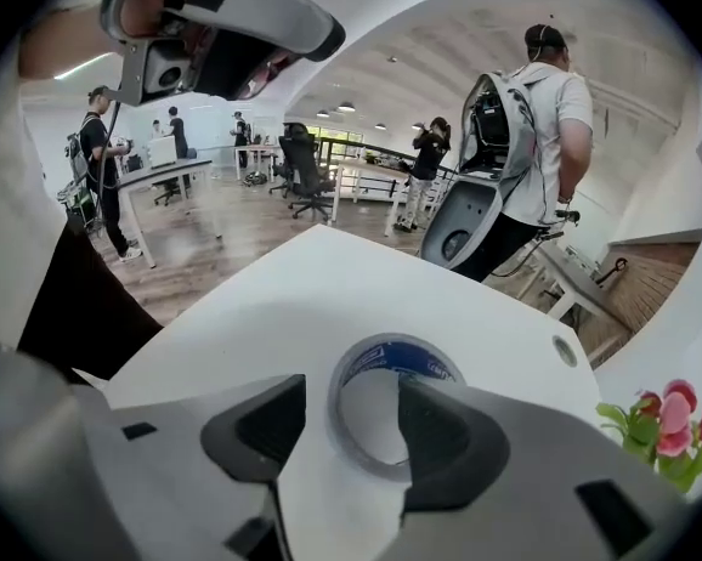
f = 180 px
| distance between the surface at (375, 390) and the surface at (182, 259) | 1898 mm |
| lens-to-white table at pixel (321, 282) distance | 231 mm |
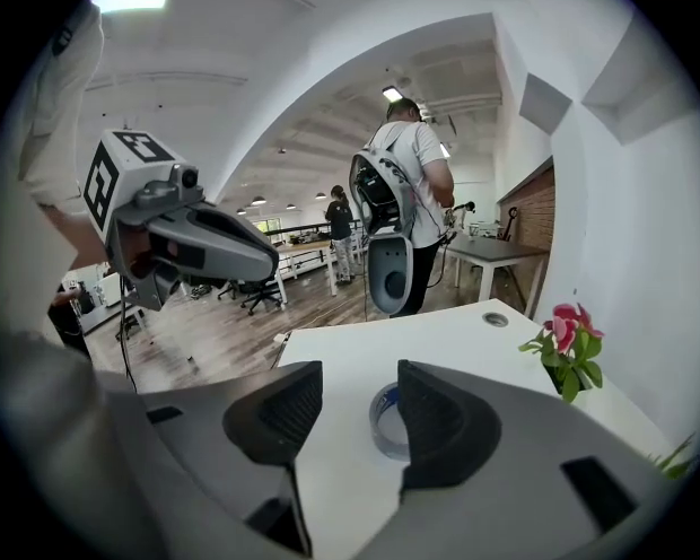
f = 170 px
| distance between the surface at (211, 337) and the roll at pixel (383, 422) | 2200 mm |
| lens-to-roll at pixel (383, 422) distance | 187 mm |
